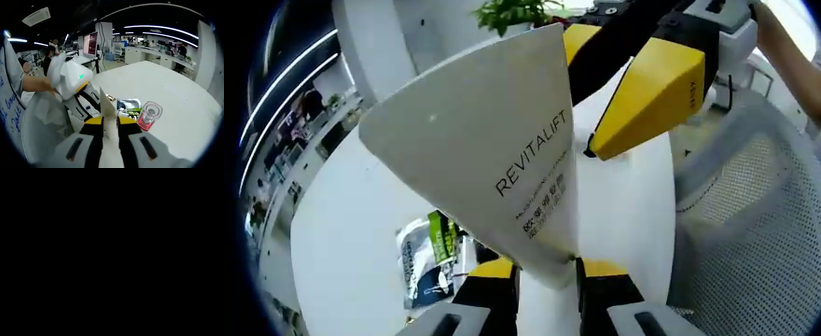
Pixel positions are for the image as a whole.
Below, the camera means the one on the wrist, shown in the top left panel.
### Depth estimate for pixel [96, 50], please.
about 56.2 centimetres

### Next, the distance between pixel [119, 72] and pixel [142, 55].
about 236.1 centimetres

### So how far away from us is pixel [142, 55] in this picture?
about 247.7 centimetres

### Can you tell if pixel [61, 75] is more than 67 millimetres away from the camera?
yep

